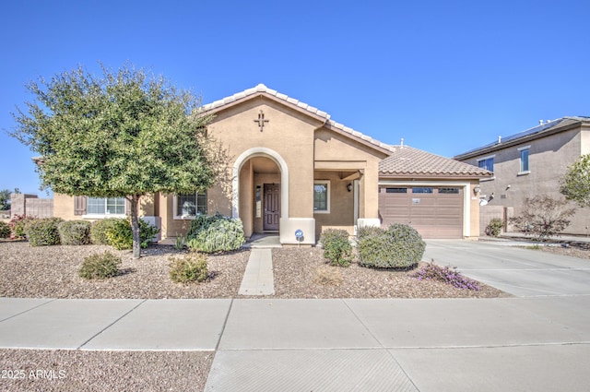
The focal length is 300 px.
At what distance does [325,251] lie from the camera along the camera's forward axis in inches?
321

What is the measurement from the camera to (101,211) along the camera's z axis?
509 inches

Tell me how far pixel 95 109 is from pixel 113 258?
11.7 feet

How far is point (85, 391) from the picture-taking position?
2.91 meters

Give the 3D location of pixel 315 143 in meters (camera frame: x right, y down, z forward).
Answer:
(0.81, -2.06, 11.83)

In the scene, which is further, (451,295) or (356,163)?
(356,163)

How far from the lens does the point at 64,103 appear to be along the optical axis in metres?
7.29

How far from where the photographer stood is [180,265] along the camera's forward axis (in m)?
6.40

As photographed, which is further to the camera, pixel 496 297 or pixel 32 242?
pixel 32 242

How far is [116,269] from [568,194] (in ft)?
54.0

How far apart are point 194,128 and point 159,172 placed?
1693 mm

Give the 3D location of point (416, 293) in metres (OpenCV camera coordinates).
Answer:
(2.45, 1.97, 6.09)

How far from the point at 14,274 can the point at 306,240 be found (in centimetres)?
796

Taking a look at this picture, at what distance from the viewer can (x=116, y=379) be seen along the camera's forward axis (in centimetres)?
309

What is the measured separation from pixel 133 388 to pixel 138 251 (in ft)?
20.5

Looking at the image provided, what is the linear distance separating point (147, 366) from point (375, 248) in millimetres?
5556

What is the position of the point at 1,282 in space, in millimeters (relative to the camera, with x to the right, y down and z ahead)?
(-6222, 1836, 6395)

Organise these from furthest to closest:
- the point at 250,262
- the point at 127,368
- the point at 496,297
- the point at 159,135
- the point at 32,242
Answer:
the point at 32,242 > the point at 250,262 > the point at 159,135 > the point at 496,297 > the point at 127,368

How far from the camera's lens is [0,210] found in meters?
24.8

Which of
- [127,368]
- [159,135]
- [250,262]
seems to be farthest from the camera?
[250,262]

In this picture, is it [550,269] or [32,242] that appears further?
[32,242]

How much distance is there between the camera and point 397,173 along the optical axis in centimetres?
1485

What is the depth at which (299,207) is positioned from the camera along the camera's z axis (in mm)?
11016
